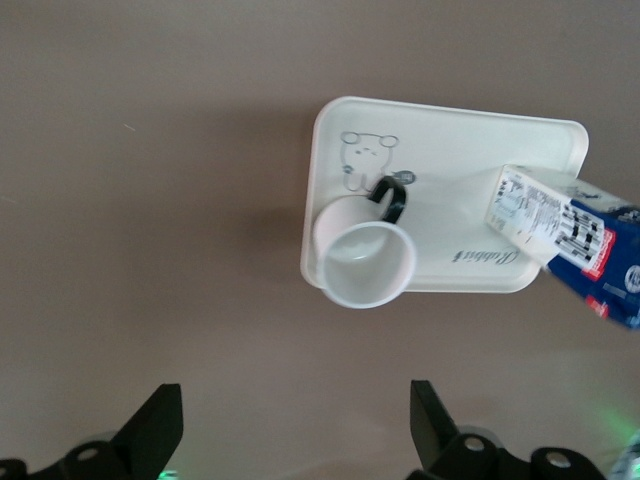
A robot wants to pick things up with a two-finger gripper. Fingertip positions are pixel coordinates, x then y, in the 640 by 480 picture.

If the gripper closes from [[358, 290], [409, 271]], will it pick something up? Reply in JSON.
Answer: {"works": false, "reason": "finger_hits_object"}

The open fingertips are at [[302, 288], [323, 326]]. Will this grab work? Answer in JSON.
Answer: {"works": false, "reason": "misses"}

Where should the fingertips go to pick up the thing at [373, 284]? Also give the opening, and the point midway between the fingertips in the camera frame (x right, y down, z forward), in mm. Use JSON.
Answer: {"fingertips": [[310, 214], [343, 256]], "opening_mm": 61, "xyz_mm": [5, -8, 405]}

